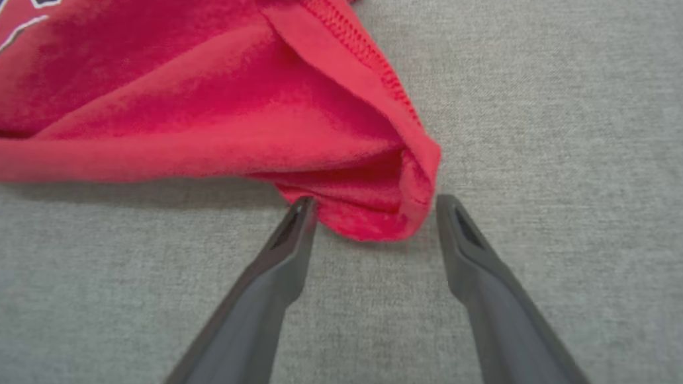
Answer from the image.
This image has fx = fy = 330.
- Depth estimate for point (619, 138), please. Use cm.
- 10.4 centimeters.
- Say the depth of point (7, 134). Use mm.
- 138 millimeters.
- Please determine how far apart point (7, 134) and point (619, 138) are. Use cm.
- 23.7 centimeters.
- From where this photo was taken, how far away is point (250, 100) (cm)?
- 11.7 centimeters.
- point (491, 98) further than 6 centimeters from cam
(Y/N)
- Y.
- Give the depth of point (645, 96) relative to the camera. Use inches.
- 4.3 inches.
